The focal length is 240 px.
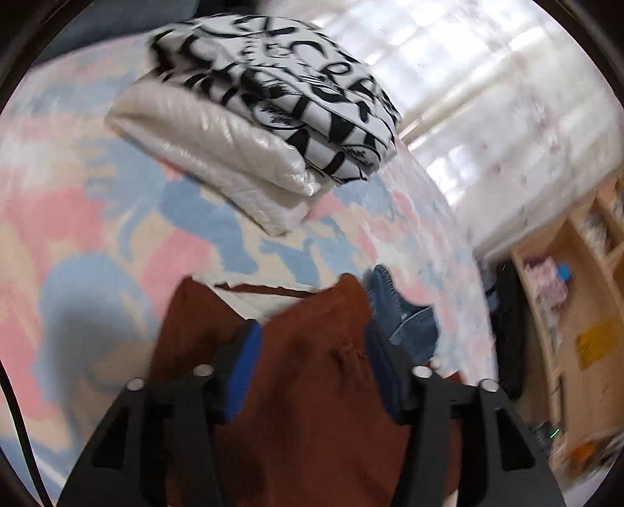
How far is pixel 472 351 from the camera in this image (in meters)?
0.53

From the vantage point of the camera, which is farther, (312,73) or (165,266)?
(312,73)

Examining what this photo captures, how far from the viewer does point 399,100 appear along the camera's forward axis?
2.996 feet

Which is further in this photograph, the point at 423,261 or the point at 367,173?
the point at 423,261

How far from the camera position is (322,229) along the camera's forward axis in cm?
33.2

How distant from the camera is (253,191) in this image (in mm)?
239

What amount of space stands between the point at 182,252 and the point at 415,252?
475 millimetres

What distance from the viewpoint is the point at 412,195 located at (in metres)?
0.68

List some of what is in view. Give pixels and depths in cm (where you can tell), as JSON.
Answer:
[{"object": "pastel patterned bed", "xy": [78, 218]}, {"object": "black-and-white print garment", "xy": [281, 86], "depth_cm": 17.2}, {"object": "white puffer", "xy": [218, 156], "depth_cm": 21.5}]

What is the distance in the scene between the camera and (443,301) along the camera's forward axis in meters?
0.51

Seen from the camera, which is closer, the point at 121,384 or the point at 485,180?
the point at 121,384

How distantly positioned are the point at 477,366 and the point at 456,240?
52.4 centimetres

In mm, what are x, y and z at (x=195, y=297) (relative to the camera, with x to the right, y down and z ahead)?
(-88, 25, 168)

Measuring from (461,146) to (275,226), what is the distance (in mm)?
1231

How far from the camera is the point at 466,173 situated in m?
1.06

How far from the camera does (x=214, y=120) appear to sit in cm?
18.5

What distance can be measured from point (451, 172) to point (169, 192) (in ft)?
4.46

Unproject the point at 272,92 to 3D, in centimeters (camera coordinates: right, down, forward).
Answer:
(-3.4, -15.4, 17.3)
